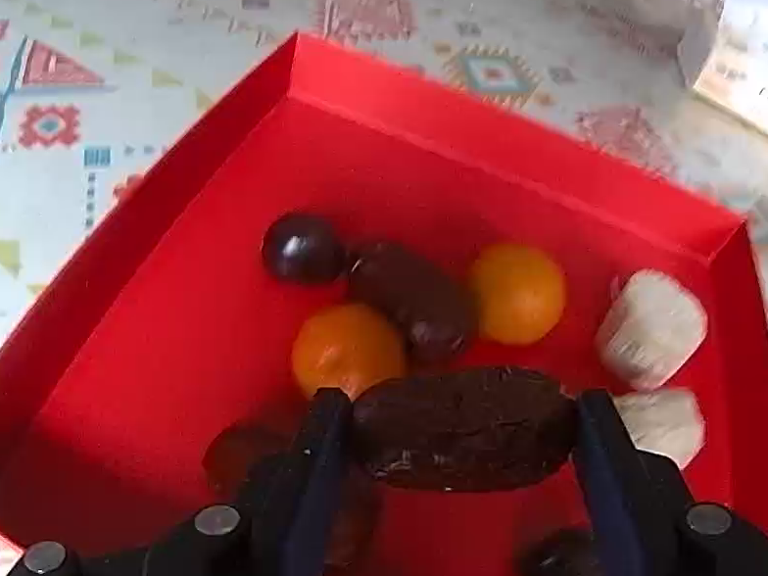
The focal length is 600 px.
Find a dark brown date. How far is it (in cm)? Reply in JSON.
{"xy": [478, 427], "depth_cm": 10.7}
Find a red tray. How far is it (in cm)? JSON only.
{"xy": [163, 335], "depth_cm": 17.0}
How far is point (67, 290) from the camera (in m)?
0.141
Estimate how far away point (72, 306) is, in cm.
14.7
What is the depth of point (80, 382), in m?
0.149
